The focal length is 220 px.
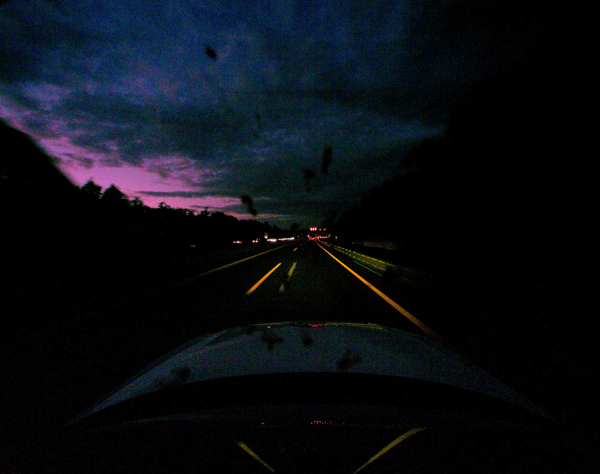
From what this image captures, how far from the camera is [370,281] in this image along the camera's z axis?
7445mm

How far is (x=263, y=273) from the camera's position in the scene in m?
9.33

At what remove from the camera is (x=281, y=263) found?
13173mm

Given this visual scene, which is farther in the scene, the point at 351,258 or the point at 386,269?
the point at 351,258

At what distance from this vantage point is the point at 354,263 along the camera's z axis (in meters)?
12.4

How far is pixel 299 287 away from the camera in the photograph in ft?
22.2

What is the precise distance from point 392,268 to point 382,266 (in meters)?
1.22

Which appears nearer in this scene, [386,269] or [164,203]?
[386,269]

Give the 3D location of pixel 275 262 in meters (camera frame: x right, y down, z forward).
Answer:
(-1.73, 1.58, 13.48)

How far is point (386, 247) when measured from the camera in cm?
1793

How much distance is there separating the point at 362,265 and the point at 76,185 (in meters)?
14.4

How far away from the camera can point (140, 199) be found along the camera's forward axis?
55304 mm

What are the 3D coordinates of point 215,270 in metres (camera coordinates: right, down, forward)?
(-4.06, 1.58, 10.29)

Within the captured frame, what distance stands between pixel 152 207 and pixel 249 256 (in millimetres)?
72313

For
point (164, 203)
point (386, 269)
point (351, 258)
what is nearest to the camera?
point (386, 269)

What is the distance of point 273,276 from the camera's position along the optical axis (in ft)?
28.6

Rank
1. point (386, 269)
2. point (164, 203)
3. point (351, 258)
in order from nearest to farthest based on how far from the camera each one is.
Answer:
point (386, 269), point (351, 258), point (164, 203)

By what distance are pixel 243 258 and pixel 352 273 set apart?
957 centimetres

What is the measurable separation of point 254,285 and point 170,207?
85.9 meters

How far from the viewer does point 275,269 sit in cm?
1064

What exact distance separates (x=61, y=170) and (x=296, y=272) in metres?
11.3

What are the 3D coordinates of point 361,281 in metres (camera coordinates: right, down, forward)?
(1.90, 1.50, 7.49)
